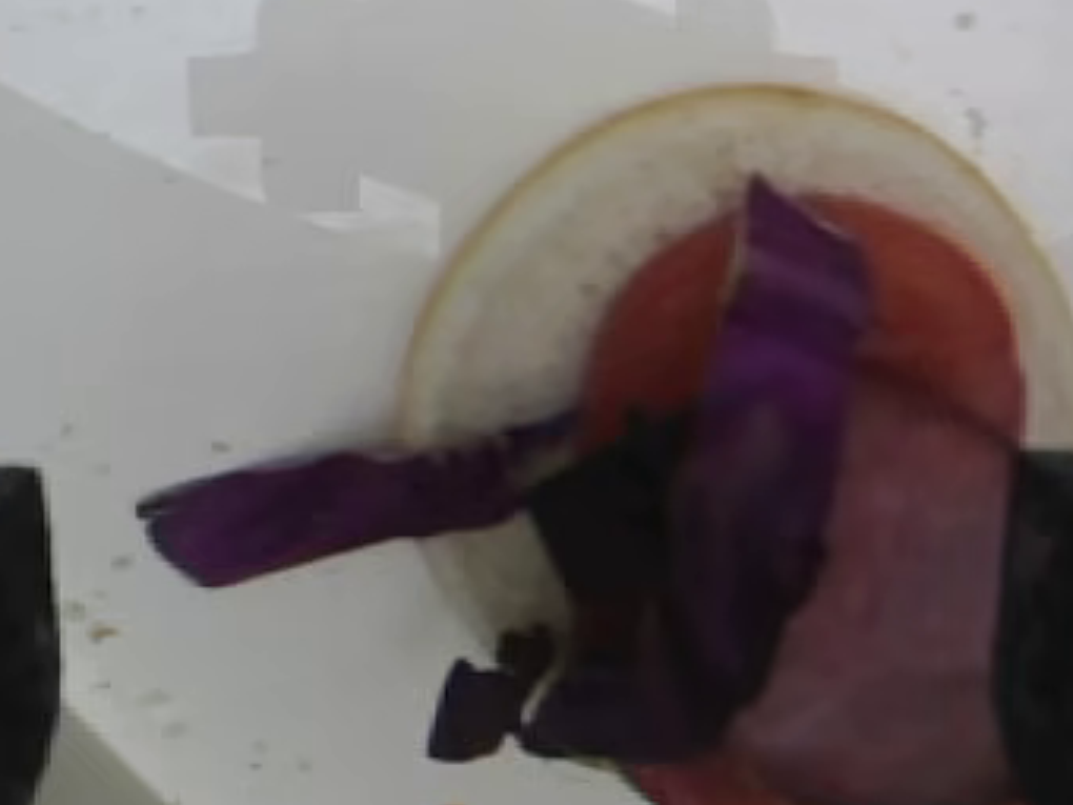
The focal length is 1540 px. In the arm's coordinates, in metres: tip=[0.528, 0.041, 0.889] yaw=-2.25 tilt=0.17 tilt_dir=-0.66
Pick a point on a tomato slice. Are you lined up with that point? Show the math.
Tomato slice: at (938, 333)
Where the gripper would land: (520, 289)
Gap right in the picture ~ 0.054 m
Gap up in the picture ~ -0.003 m
Picture right, in the arm's axes = (cos(yaw), sin(yaw)) = (cos(-2.25), sin(-2.25)) = (-0.628, -0.778)
Picture up, in the arm's axes = (-sin(yaw), cos(yaw)) = (0.778, -0.628)
Move = gap right * picture right + gap up * picture up = 0.054 * (-0.628, -0.778) + (-0.003) * (0.778, -0.628) = (-0.036, -0.040) m
New position = tip + move = (0.528, 0.041) + (-0.036, -0.040) = (0.492, 0.001) m
Length of the move = sqrt((-0.036)**2 + (-0.040)**2) = 0.054 m
Lined up (within 0.02 m)? 0.054 >= 0.02, so no
